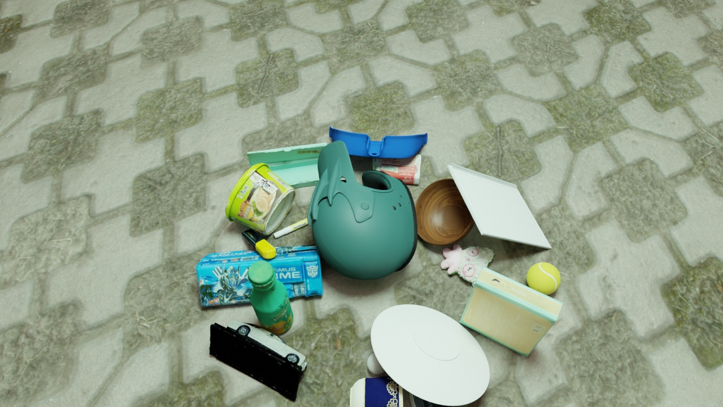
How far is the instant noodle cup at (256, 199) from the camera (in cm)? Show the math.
Opposite edges: (266, 164), (230, 221)
Physical span ≈ 14.5 cm
Span in pixels = √((266 - 230)² + (221 - 164)²) = 67 px
Focal length ≈ 520 px
Depth = focal length · physical span / span in pixels = 520 · 14.5 / 67 = 112.5 cm
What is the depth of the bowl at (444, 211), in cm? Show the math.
Opposite edges: (444, 178), (444, 245)
Physical span ≈ 14.5 cm
Span in pixels = 245 - 178 = 67 px
Depth = focal length · physical span / span in pixels = 520 · 14.5 / 67 = 112.5 cm
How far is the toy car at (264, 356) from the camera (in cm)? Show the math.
Opposite edges: (210, 326), (301, 378)
Physical span ≈ 19.6 cm
Span in pixels = √((301 - 210)² + (378 - 326)²) = 105 px
Depth = focal length · physical span / span in pixels = 520 · 19.6 / 105 = 97.1 cm
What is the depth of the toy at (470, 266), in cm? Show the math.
Opposite edges: (440, 262), (490, 262)
Physical span ≈ 10.5 cm
Span in pixels = 490 - 440 = 50 px
Depth = focal length · physical span / span in pixels = 520 · 10.5 / 50 = 109.2 cm
